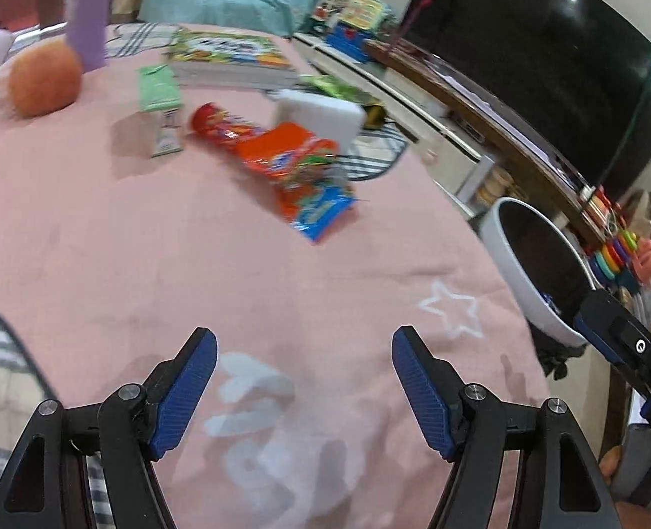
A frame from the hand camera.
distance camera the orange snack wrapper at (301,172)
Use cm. Roughly 20.9 cm
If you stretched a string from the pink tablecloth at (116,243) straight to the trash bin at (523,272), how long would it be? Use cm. Roughly 32.0 cm
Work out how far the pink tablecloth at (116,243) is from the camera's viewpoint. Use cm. Roughly 15.6 cm
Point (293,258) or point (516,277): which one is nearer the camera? Point (293,258)
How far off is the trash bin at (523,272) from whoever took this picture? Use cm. Roughly 24.0 cm
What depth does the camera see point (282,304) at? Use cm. Roughly 17.5 cm
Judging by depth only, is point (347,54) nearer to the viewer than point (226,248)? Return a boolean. False
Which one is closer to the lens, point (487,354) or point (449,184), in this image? Point (487,354)
